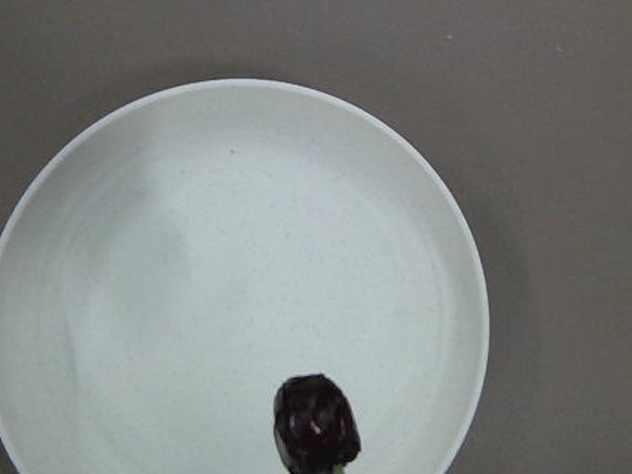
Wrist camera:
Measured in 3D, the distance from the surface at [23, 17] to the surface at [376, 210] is 17.3 cm.
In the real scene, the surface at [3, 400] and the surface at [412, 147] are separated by 18.6 cm, point to point.
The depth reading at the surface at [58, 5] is 29.2 cm.
